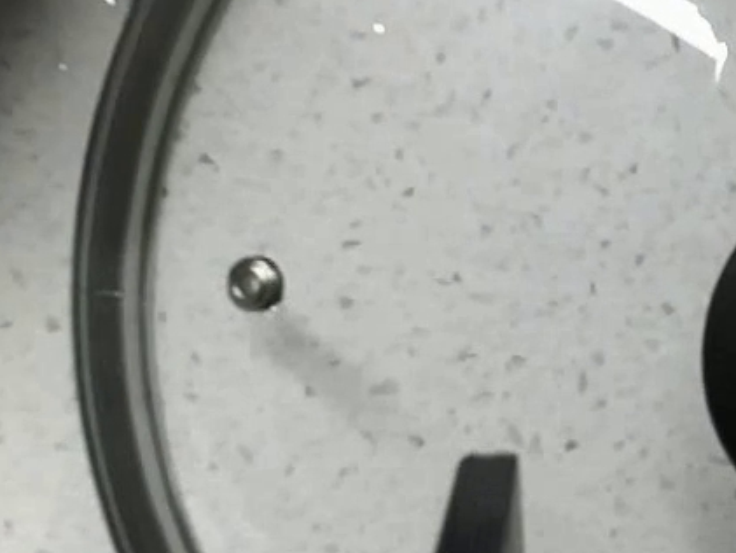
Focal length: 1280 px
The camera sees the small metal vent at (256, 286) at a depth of 240 mm.
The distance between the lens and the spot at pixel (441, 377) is 255 mm.
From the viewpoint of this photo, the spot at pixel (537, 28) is 250 mm away.
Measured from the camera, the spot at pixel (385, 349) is 257 mm away.
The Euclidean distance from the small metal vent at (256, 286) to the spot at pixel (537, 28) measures 73 mm.
